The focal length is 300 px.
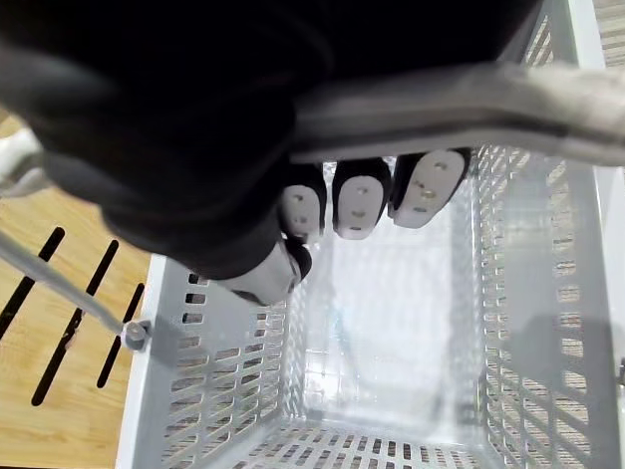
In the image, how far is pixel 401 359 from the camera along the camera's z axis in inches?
12.91

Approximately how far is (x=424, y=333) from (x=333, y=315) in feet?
0.333

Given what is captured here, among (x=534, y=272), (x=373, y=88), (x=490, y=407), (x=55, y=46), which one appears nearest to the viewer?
(x=55, y=46)

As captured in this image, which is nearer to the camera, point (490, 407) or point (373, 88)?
point (373, 88)

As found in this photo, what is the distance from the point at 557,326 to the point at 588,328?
0.023 metres

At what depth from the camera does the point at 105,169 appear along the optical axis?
1.93 inches

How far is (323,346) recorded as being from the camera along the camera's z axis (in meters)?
0.349

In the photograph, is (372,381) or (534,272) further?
(372,381)

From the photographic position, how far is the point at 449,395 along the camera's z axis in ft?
1.004

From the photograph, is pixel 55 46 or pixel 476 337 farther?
pixel 476 337

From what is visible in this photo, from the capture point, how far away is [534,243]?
179mm

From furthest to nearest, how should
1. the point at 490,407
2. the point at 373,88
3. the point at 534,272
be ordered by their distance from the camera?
the point at 490,407
the point at 534,272
the point at 373,88

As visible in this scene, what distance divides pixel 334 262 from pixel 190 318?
19.5 centimetres

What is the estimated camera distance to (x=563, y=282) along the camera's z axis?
0.482 feet

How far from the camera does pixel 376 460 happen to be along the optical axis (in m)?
0.252

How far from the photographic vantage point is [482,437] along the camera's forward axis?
0.924 feet

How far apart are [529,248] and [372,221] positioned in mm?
137

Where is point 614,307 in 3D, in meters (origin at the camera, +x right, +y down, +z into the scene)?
(0.118, 0.028, 0.118)

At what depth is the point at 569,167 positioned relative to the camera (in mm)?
143

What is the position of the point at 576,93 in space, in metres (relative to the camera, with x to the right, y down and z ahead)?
(0.046, -0.025, 0.055)

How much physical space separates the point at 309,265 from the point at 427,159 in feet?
0.227

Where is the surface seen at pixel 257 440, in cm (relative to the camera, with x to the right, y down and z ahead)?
(-5.1, 19.4, 27.4)

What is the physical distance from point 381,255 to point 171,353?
24.6cm
